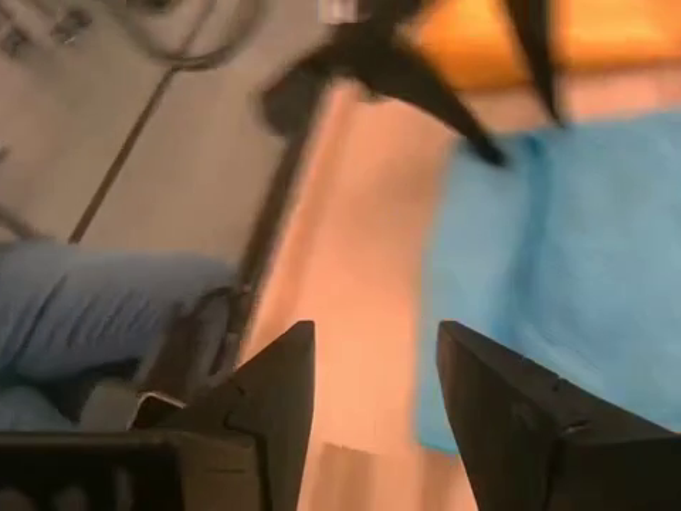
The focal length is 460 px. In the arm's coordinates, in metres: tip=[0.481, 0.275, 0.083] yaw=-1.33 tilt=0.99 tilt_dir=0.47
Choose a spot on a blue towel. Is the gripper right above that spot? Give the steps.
Blue towel: at (606, 253)
Going straight down, the gripper lands at: (436, 428)
Error right in the picture ≈ 0.079 m
Error up in the picture ≈ 0.063 m
Picture right, in the arm's axes = (cos(yaw), sin(yaw)) = (cos(-1.33), sin(-1.33)) = (0.238, -0.971)
Picture up, in the arm's axes = (-sin(yaw), cos(yaw)) = (0.971, 0.238)
Move = error right × picture right + error up × picture up = 0.079 × (0.238, -0.971) + 0.063 × (0.971, 0.238) = (0.080, -0.062) m
Goal = tip + move = (0.481, 0.275) + (0.080, -0.062) = (0.561, 0.213) m
Length of the move = √(0.080² + (-0.062)²) = 0.101 m
Lined up (within 0.02 m)? 0.101 ≥ 0.02, so no
